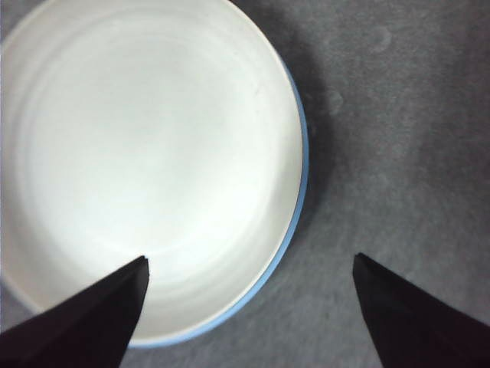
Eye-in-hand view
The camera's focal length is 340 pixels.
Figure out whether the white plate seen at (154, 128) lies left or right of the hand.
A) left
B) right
A
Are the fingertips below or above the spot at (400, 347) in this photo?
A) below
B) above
B
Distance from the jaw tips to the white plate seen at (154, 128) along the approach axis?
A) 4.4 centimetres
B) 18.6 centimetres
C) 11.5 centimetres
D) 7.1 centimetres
C
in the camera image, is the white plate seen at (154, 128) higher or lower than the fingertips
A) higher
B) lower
A
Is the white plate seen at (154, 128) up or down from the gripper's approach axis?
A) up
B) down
A
